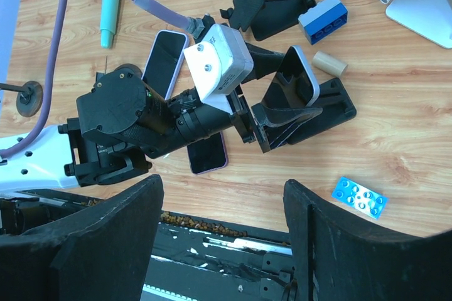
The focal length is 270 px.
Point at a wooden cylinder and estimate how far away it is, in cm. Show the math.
Position in the image: (326, 63)
Opposite edges: (314, 56), (344, 71)
Size in pixels = √((344 - 314)² + (71 - 56)²) = 34 px
Physical size ≈ 5.1 cm
Distance from the camera = focal length × physical size / size in pixels = 270 × 5.1 / 34 = 40.5 cm
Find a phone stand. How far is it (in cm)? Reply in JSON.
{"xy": [443, 20], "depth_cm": 37.3}
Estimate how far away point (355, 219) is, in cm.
8.6
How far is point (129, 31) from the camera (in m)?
0.591
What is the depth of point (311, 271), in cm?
9.3
